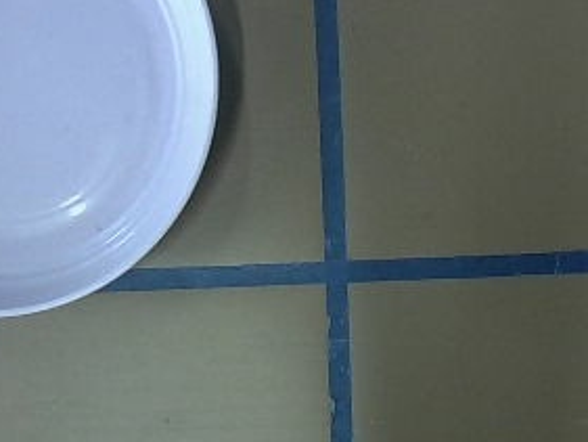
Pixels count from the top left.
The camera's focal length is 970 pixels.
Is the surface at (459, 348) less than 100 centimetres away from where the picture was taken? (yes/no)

yes

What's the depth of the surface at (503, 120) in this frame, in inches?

approximately 16.5 inches

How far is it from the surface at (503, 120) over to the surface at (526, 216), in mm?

approximately 43 millimetres

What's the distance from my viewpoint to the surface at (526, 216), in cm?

approximately 42.0 centimetres

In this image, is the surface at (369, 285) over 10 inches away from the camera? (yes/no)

yes

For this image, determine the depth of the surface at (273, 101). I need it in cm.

approximately 42.7 centimetres

